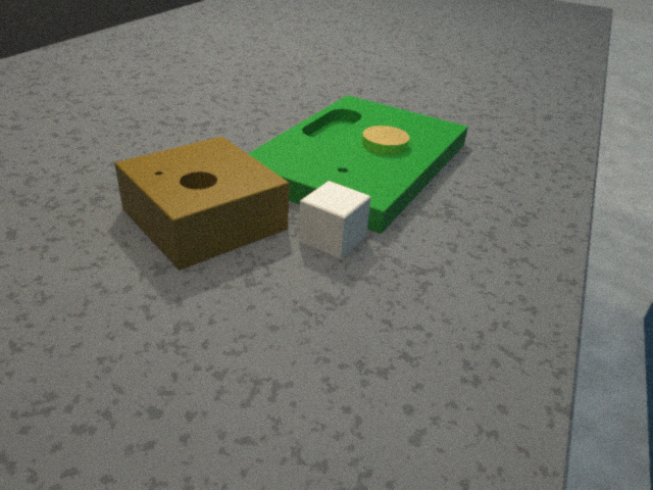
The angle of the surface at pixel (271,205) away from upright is 0°.
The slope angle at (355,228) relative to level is 90°.
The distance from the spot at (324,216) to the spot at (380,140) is 0.117 m.
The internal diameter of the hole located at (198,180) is 0.022 m.
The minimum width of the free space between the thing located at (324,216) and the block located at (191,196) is 0.013 m.
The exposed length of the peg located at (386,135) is 0.008 m.
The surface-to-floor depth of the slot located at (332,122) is 0.011 m.
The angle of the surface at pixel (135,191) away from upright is 1°.
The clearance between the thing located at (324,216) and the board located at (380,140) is 0.007 m.
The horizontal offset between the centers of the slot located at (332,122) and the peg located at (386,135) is 0.054 m.
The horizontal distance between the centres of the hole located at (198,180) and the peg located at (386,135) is 0.156 m.
